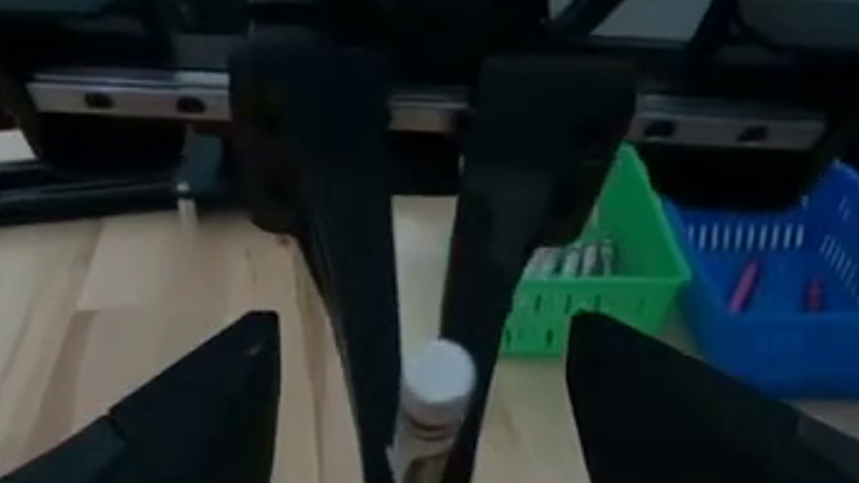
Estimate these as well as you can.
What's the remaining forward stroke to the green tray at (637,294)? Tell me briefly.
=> 25.4 cm forward.
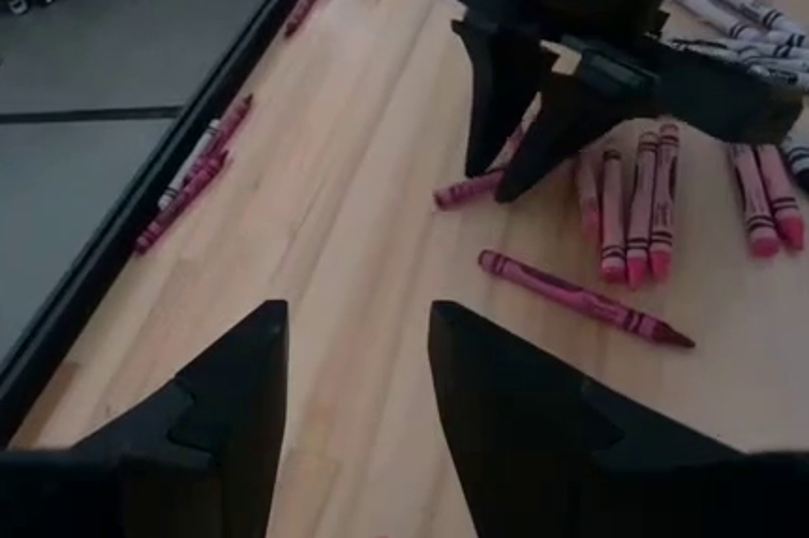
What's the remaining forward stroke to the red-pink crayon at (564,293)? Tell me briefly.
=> 13.6 cm forward.
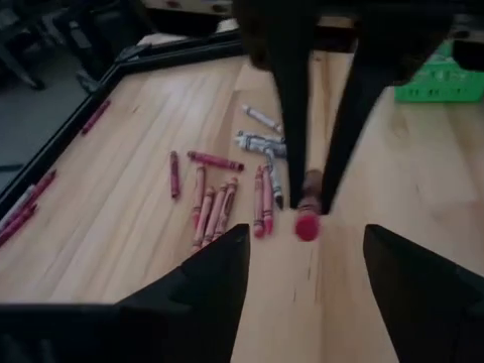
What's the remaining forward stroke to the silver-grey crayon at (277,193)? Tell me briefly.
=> 20.3 cm forward.
